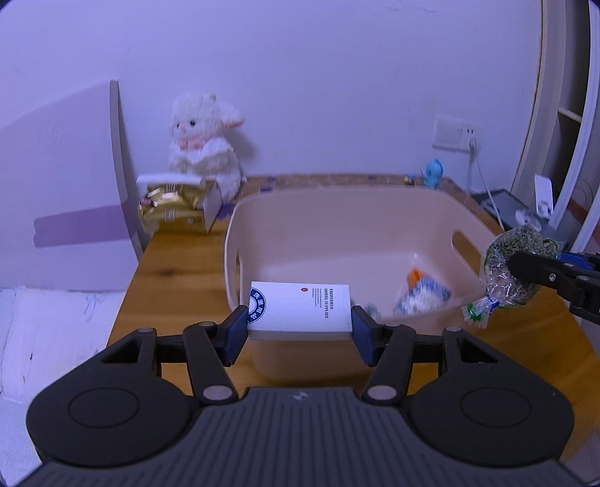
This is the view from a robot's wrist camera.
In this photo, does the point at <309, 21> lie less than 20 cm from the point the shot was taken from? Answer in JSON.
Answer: {"value": false}
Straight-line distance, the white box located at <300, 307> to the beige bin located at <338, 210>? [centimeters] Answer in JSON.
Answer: {"value_cm": 23.9}
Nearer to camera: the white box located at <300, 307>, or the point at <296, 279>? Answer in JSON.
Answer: {"value": "white box located at <300, 307>"}
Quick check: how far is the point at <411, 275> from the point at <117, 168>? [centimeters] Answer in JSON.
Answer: {"value_cm": 62.8}
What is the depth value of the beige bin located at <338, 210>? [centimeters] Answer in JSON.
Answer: {"value_cm": 36.8}
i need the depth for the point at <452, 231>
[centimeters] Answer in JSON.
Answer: {"value_cm": 35.3}
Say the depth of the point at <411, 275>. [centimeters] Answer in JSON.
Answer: {"value_cm": 36.9}
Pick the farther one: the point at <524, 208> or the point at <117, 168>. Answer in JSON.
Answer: {"value": "point at <524, 208>"}
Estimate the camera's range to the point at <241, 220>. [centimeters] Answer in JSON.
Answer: {"value_cm": 32.4}
